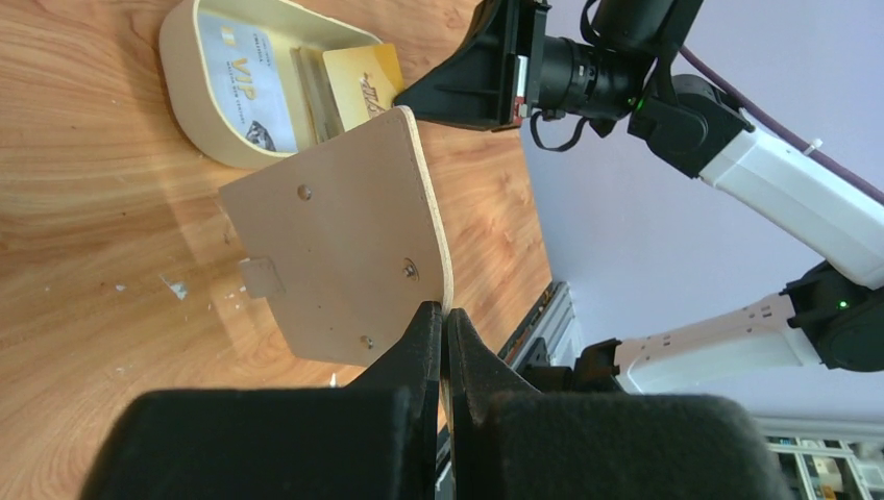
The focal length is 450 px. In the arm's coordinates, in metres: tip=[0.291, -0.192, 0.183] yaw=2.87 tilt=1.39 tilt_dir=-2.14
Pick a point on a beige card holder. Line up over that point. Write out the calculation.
Beige card holder: at (333, 213)
Where the gripper would land: (171, 344)
Offset right in the picture: about -0.019 m (measured in the arm's xy plane; from this camera angle, the point appears right of the landing spot)
Offset up in the picture: about 0.036 m
Picture right, in the arm's axes = (cos(yaw), sin(yaw)) = (cos(2.87), sin(2.87)) = (-0.963, 0.268)
Picture up, in the arm's axes = (-sin(yaw), cos(yaw)) = (-0.268, -0.963)
Move = offset right * picture right + offset up * picture up = -0.019 * (-0.963, 0.268) + 0.036 * (-0.268, -0.963) = (0.009, -0.040) m
Goal = tip + move = (0.291, -0.192) + (0.009, -0.040) = (0.300, -0.232) m
Distance to move = sqrt(0.009^2 + (-0.040)^2) = 0.041 m
Lined up already (within 0.02 m)? 0.041 >= 0.02, so no
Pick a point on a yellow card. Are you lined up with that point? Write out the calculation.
Yellow card: at (363, 70)
Where the gripper would land: (171, 344)
Offset right in the picture: about 0.075 m
Offset up in the picture: about 0.220 m
Picture right, in the arm's axes = (cos(yaw), sin(yaw)) = (cos(2.87), sin(2.87)) = (-0.963, 0.268)
Picture up, in the arm's axes = (-sin(yaw), cos(yaw)) = (-0.268, -0.963)
Move = offset right * picture right + offset up * picture up = 0.075 * (-0.963, 0.268) + 0.220 * (-0.268, -0.963) = (-0.131, -0.192) m
Goal = tip + move = (0.291, -0.192) + (-0.131, -0.192) = (0.160, -0.384) m
Distance to move = sqrt((-0.131)^2 + (-0.192)^2) = 0.232 m
Lined up (within 0.02 m)? 0.232 >= 0.02, so no
